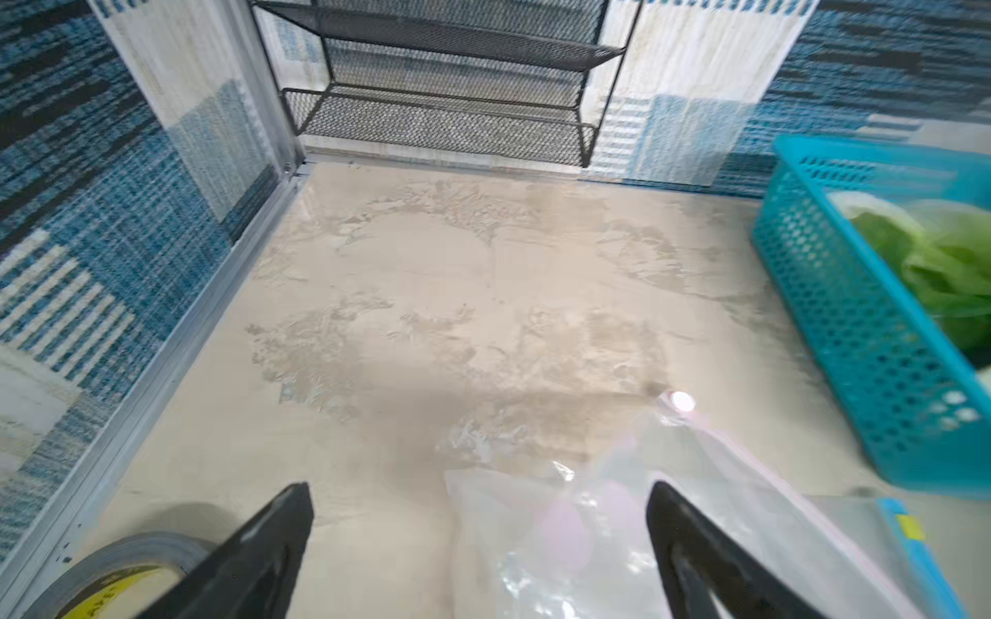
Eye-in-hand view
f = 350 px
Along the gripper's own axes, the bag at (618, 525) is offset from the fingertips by 97 mm to the right, 153 mm down and 87 mm forward.
